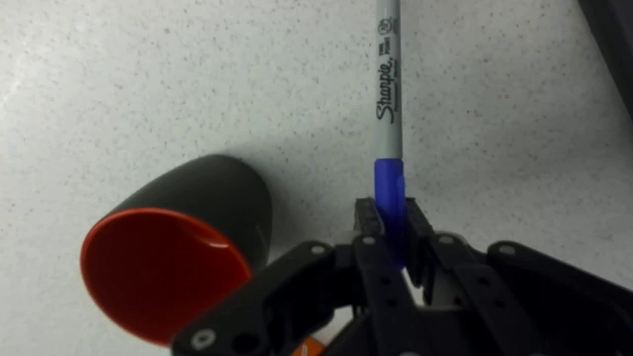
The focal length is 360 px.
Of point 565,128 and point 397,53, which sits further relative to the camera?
point 565,128

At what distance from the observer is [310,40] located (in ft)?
0.672

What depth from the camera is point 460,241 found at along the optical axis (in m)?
0.129

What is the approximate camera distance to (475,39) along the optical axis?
0.197 metres

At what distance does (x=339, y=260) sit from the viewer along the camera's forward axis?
0.408 ft

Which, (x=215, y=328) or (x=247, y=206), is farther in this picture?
(x=247, y=206)

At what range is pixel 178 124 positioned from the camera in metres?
0.234

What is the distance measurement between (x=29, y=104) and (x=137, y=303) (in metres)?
0.151

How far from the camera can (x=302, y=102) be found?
220 millimetres

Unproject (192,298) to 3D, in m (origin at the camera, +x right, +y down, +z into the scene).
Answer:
(-0.077, 0.073, 0.222)

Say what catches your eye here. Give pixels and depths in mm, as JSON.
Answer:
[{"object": "marker", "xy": [388, 109], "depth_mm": 161}]

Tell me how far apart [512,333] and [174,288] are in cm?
19.8

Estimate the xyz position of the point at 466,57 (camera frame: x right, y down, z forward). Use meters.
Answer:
(0.082, -0.068, 0.201)

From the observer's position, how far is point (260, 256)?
0.614 ft

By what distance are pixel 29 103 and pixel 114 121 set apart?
5.7 cm

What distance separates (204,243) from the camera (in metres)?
0.257

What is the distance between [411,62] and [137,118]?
6.85 inches

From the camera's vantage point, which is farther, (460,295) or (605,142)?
(605,142)
